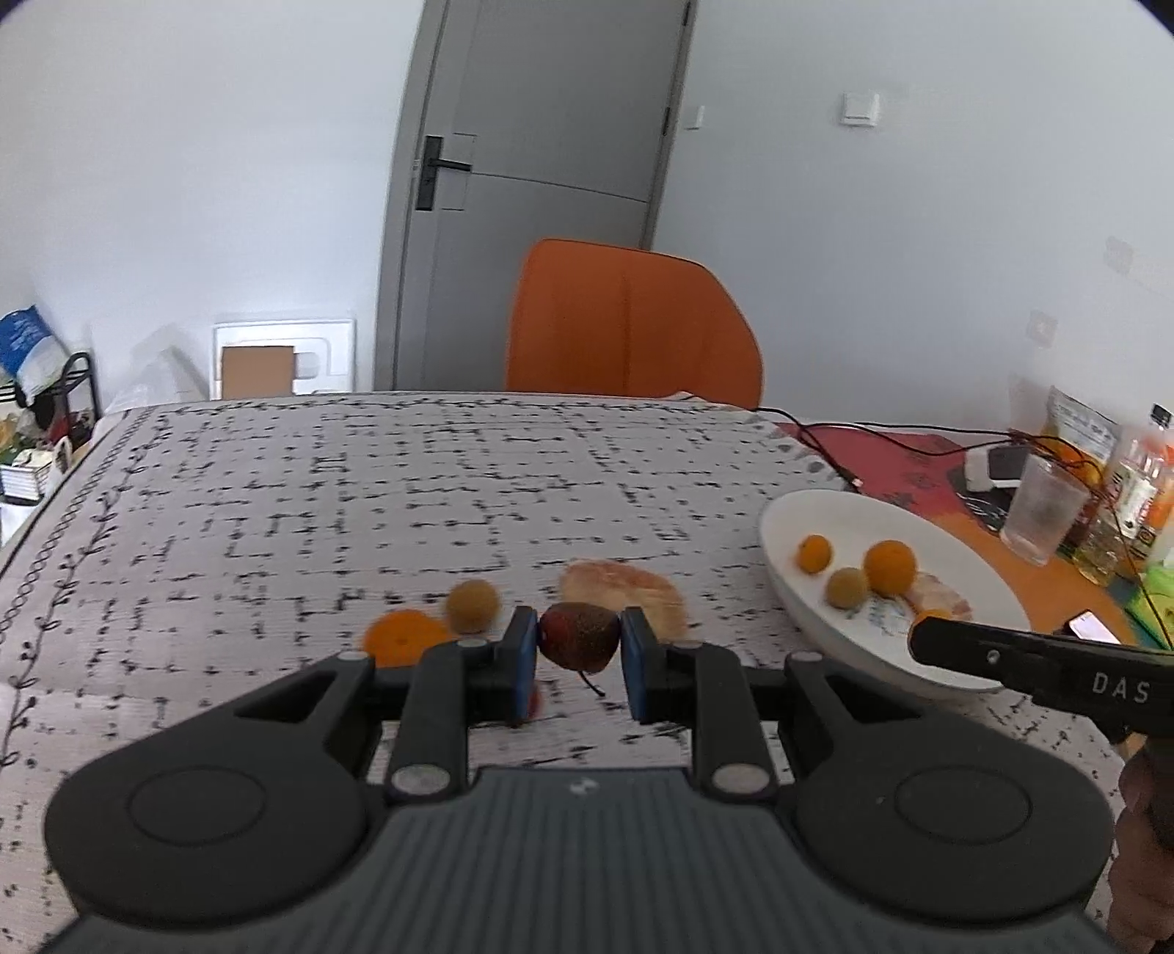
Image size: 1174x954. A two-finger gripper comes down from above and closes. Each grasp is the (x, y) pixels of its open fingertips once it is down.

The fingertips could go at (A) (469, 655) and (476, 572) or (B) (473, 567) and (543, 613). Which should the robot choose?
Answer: A

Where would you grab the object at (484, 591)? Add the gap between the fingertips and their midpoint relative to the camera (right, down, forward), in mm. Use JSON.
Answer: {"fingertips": [[438, 586], [510, 637]], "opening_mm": 50, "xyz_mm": [-53, 58, 255]}

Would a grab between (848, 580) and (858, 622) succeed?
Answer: Yes

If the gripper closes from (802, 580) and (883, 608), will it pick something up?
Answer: Yes

